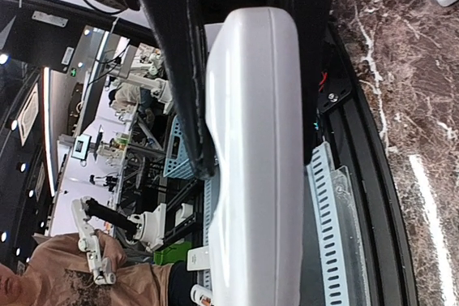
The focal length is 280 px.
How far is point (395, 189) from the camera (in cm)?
28.8
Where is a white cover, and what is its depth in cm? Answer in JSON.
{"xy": [255, 122], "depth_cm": 5.5}
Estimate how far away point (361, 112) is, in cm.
35.6
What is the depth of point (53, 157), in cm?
388.4
